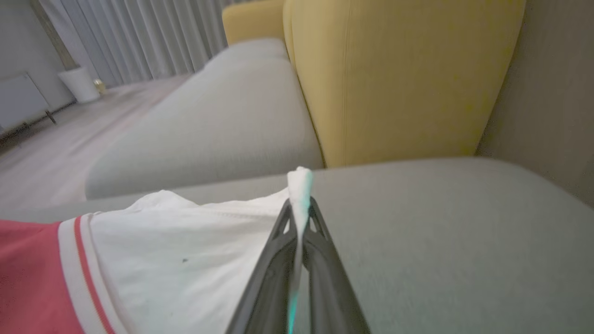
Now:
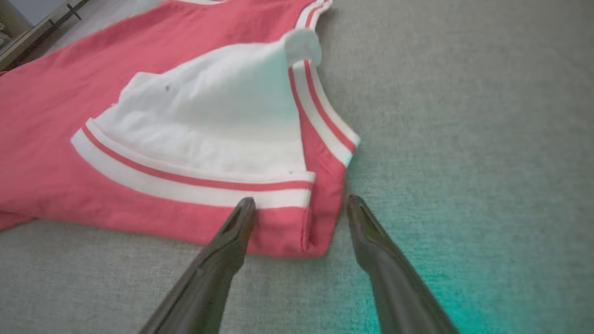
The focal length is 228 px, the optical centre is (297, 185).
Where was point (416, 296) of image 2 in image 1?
on the gripper
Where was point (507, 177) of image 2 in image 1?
out of view
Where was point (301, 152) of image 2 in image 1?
out of view
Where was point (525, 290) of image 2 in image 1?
out of view
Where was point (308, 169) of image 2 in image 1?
out of view
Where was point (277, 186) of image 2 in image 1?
out of view
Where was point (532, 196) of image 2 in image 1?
out of view
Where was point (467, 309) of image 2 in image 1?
out of view
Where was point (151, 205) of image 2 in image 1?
out of view
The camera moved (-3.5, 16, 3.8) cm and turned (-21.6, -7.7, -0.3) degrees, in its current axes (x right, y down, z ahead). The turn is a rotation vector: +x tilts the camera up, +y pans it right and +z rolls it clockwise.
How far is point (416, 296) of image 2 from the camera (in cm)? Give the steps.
In image 1: it moves with the camera, so can't triangulate
Estimated depth: about 6.1 cm
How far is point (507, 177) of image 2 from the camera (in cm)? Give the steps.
In image 1: out of view, so can't triangulate
Estimated depth: about 9.2 cm
